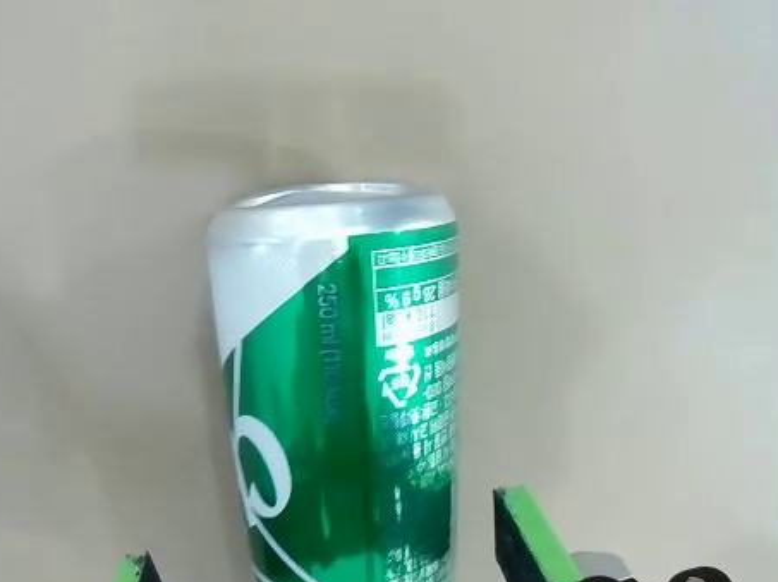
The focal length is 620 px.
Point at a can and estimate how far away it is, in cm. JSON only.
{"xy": [332, 273], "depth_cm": 11.4}
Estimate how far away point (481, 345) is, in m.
0.17
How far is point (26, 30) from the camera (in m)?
0.13
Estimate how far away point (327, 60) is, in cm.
14.2
